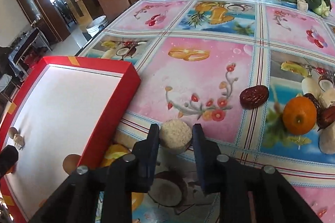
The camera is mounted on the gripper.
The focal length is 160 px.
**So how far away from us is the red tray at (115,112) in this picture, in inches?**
The depth is 5.6 in.

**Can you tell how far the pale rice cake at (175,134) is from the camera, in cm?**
11.7 cm or so.

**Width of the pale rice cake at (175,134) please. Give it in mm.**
The pale rice cake at (175,134): about 27 mm.

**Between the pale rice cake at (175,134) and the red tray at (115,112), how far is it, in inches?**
It's about 2.5 in.

